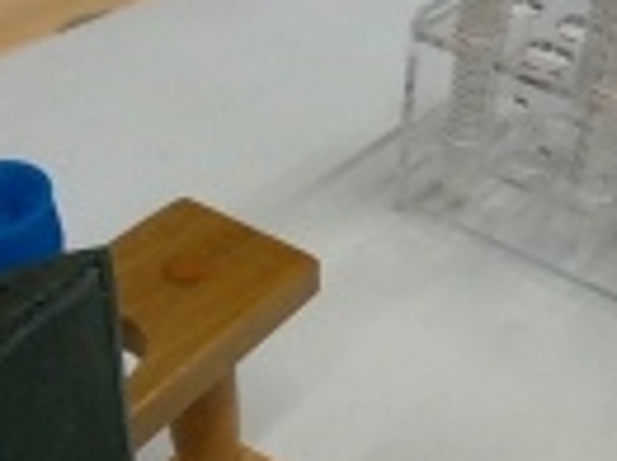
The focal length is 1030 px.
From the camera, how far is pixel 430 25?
32.0 cm

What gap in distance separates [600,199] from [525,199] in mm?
27

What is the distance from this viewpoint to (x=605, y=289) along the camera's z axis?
1.057 ft

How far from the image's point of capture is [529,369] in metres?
0.298

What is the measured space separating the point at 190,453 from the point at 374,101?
8.89 inches

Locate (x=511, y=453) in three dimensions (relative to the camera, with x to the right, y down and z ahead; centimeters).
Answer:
(5.5, 6.1, 27.2)

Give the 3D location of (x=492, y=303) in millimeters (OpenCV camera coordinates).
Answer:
(59, 23, 322)

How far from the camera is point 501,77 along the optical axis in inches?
12.40

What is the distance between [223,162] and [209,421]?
0.177 meters

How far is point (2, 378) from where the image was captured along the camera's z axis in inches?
2.93

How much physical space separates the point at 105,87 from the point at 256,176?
0.276 ft

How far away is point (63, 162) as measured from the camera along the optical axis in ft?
1.257

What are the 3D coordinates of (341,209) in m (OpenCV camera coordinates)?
(0.013, -0.007, 0.361)

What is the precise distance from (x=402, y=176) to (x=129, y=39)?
15.8 centimetres

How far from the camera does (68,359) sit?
8.3cm

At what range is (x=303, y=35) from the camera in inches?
18.31

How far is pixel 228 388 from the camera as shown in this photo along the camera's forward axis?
21.7 cm

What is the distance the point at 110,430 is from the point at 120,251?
118 mm
